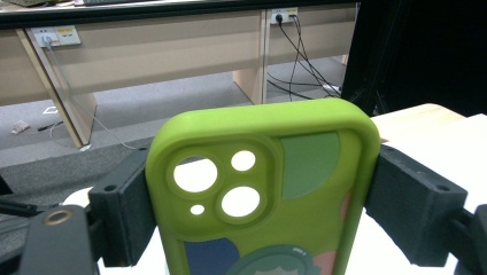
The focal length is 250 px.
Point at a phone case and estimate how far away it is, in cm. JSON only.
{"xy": [259, 169], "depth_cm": 7.2}
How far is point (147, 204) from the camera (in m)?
0.078
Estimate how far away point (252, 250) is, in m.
0.082
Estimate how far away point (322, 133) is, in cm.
7.1
